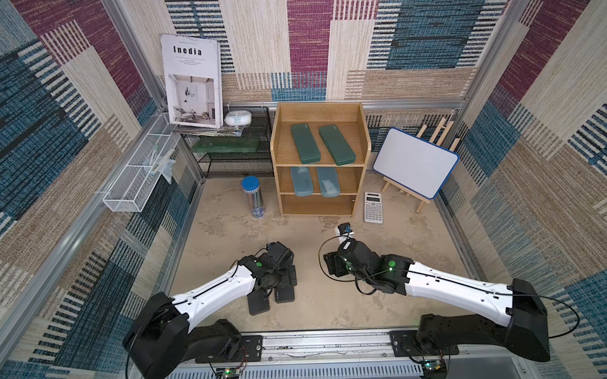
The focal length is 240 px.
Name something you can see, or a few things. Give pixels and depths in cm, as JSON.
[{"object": "wooden three-tier shelf", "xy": [321, 150], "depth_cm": 85.5}, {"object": "white wire basket", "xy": [129, 190], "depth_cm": 71.8}, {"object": "Inedia magazine", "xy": [194, 66], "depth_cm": 77.5}, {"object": "blue-framed whiteboard", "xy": [425, 167], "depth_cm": 94.4}, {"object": "black wire rack", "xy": [211, 164], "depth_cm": 118.6}, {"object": "wooden easel", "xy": [453, 143], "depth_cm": 91.0}]
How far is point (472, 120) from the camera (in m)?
0.948
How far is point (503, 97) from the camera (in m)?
0.795
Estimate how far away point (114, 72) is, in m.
0.722
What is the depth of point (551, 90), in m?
0.640
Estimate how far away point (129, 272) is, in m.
0.772
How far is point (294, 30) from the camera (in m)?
0.766
